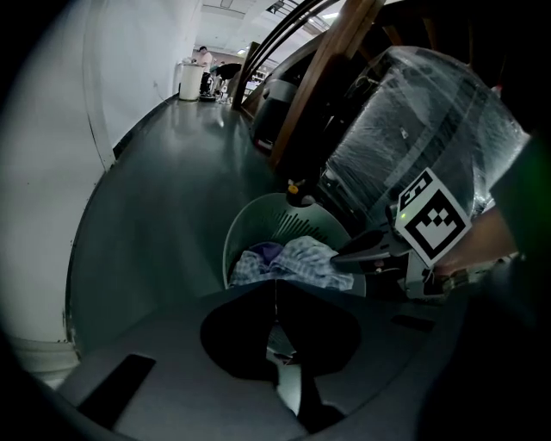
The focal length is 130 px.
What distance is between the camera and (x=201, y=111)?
4.739 ft

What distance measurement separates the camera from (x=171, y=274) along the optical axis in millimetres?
362

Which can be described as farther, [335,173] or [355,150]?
[335,173]

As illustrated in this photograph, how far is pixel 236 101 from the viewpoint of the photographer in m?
1.856

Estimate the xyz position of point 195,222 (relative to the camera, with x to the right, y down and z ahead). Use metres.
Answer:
(-0.325, 0.018, 0.509)

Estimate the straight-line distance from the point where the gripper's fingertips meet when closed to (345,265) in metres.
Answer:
0.124

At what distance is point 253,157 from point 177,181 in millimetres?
622

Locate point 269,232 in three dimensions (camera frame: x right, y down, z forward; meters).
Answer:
(-0.011, 0.048, 0.453)

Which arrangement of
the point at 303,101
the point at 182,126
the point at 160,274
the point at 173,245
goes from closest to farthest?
the point at 160,274 < the point at 173,245 < the point at 303,101 < the point at 182,126

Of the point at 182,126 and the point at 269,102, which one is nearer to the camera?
the point at 269,102

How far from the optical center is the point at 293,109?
2.307 feet

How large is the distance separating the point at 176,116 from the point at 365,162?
6.408ft

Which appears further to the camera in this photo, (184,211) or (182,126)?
(182,126)

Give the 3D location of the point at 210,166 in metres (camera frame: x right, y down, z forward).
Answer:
(-0.395, -0.334, 0.760)

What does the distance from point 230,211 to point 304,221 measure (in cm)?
36.7

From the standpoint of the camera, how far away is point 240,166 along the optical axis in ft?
2.847

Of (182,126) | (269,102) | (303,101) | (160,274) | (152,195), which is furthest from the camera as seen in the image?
(182,126)

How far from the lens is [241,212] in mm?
247

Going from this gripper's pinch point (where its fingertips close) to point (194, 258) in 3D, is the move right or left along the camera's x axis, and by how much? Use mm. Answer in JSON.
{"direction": "left", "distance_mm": 293}

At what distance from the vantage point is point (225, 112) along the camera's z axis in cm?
167.6

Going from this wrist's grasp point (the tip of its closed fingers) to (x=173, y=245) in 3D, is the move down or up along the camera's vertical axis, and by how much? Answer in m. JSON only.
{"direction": "down", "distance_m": 0.050}

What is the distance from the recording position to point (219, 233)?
1.706ft

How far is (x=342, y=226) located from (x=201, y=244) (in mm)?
493

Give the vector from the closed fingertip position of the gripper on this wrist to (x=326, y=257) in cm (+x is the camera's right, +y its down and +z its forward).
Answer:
(8.8, 1.4, 10.3)

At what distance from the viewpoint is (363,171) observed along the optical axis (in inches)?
17.31

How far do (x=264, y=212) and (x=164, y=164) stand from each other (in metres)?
0.765

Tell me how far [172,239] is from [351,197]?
2.462ft
